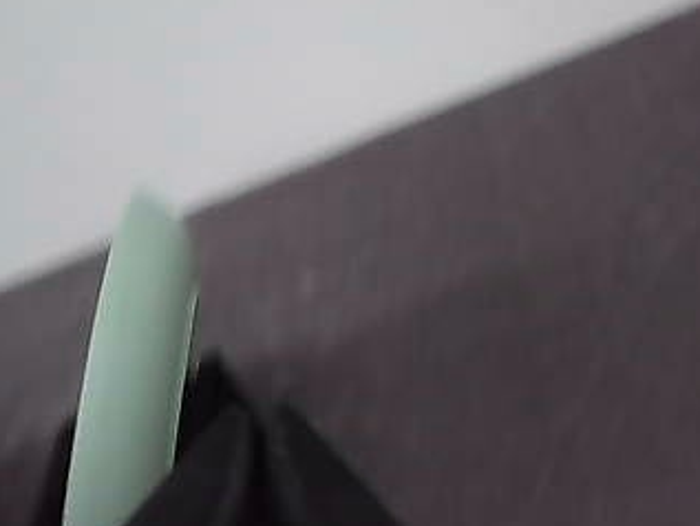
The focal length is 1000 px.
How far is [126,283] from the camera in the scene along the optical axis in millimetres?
327

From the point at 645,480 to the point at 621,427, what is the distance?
0.031 metres

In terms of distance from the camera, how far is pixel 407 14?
735mm

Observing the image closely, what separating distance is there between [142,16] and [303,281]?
0.816 feet

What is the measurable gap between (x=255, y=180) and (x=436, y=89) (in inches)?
6.29

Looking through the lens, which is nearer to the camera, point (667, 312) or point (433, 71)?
point (667, 312)

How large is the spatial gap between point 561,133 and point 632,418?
27.0cm

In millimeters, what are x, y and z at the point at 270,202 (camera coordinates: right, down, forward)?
(-60, -46, 758)

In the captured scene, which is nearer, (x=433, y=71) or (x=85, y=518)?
(x=85, y=518)

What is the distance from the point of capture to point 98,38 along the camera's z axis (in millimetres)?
733

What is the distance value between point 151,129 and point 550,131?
0.307 metres

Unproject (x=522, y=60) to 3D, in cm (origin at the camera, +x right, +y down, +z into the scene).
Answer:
(12.9, -15.2, 75.7)

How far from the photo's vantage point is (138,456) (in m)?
0.313

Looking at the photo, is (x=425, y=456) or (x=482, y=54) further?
(x=482, y=54)

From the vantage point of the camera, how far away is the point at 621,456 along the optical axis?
417 millimetres

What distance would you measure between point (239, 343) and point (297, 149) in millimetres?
228

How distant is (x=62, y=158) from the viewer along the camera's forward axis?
781 millimetres

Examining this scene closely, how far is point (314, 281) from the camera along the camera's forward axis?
0.631 metres

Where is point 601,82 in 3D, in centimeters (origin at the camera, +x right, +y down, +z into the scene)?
(17.1, -12.3, 69.5)

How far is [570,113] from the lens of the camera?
676mm

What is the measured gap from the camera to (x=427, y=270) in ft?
1.928

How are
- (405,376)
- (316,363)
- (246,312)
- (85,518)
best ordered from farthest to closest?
1. (246,312)
2. (316,363)
3. (405,376)
4. (85,518)

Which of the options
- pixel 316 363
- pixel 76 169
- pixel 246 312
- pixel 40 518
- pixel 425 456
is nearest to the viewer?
pixel 40 518
